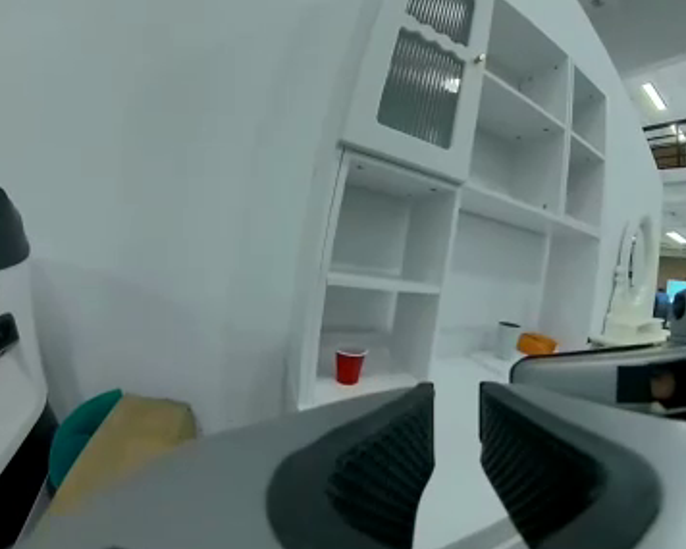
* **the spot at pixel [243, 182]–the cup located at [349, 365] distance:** 49.2cm.
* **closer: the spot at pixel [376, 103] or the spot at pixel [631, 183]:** The spot at pixel [376, 103].
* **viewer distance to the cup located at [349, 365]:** 65.0cm.
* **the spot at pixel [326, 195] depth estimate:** 53.5cm.
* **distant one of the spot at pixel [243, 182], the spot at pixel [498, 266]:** The spot at pixel [498, 266].
